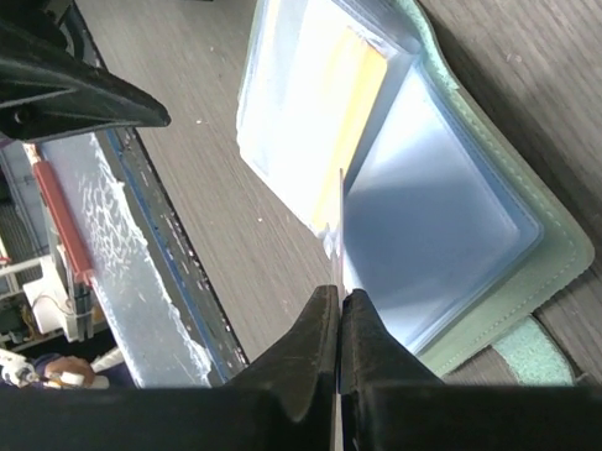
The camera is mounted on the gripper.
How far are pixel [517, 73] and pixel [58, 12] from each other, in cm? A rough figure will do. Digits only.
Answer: 23
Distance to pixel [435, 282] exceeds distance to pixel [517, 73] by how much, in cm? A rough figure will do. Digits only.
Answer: 2
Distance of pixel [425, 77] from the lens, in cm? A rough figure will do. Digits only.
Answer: 15
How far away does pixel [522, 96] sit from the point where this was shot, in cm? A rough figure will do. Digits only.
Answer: 14
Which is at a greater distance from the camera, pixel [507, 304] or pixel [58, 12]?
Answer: pixel [58, 12]
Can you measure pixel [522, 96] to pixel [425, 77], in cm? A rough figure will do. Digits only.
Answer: 3
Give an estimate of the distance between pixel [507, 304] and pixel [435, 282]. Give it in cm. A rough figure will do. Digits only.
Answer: 2
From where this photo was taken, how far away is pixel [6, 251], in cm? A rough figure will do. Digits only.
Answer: 370
